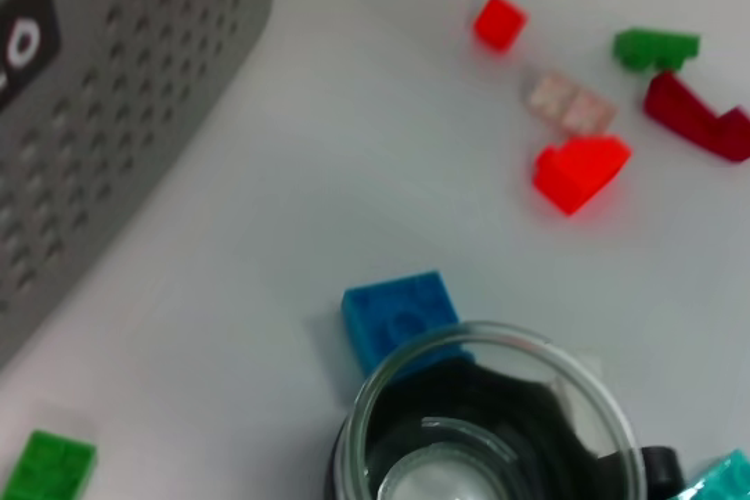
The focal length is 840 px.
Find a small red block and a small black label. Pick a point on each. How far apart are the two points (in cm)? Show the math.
Small red block: pixel (573, 171), depth ≈ 29.5 cm
Small black label: pixel (29, 24), depth ≈ 15.3 cm
Gap in the image plane ≈ 12.1 cm
Depth gap = 29.5 - 15.3 = 14.2 cm
Straight-line distance = sqrt(gap in the image plane^2 + depth gap^2) = sqrt(12.1^2 + 14.2^2) = 18.7 cm
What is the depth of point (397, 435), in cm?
23.5
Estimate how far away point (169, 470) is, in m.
0.22
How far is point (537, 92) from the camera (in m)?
0.32
